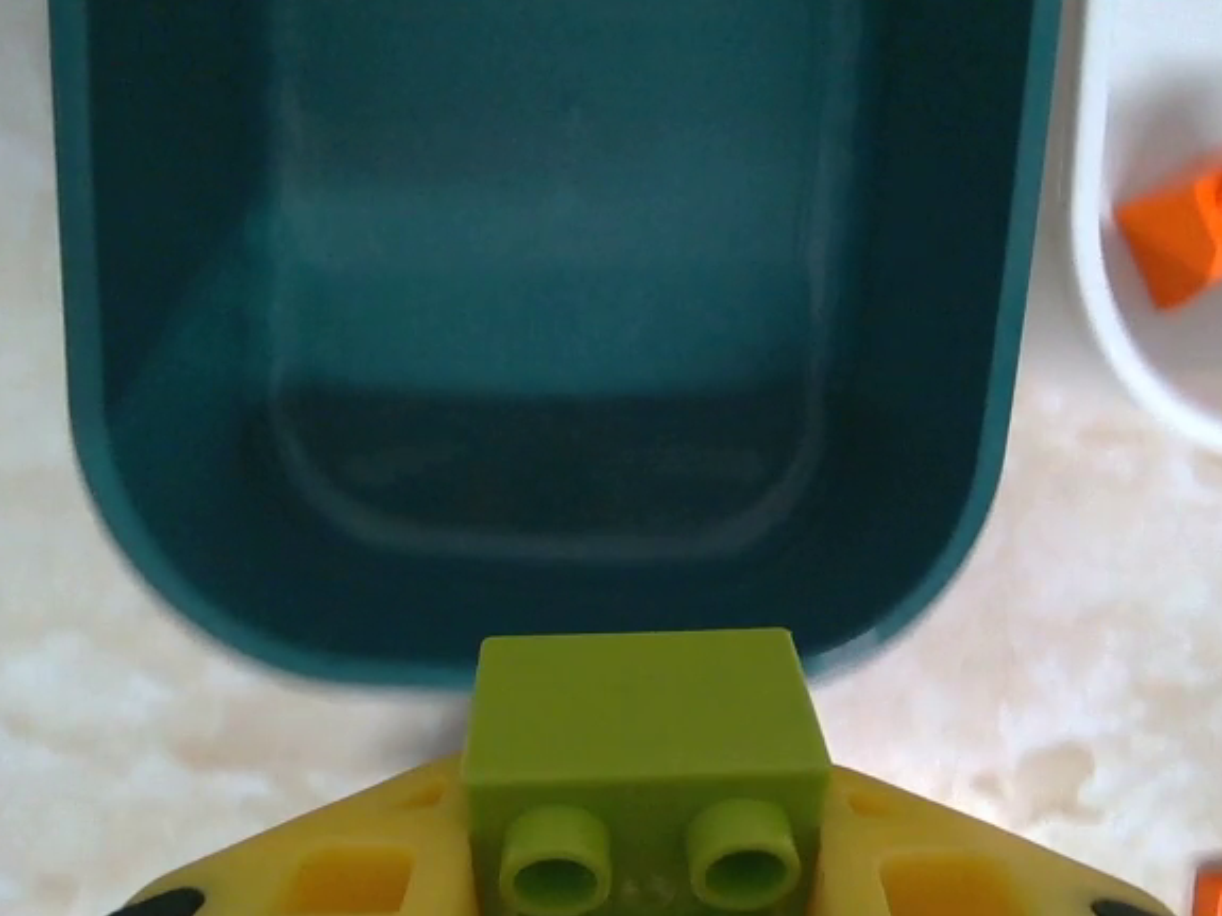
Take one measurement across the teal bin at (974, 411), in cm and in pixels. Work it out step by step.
Physical size ≈ 16.4 cm
Edges: (66, 337), (1019, 337)
Size in the image = 1019 - 66 = 953 px
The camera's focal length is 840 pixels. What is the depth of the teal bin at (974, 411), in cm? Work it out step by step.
Depth = focal length · physical size / size in the image = 840 · 16.4 / 953 = 14.5 cm
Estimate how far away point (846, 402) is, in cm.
20.7
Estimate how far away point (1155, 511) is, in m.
0.237
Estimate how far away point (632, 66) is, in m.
0.199
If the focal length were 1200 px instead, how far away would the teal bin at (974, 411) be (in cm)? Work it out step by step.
Depth = focal length · physical size / size in the image = 1200 · 16.4 / 953 = 20.7 cm
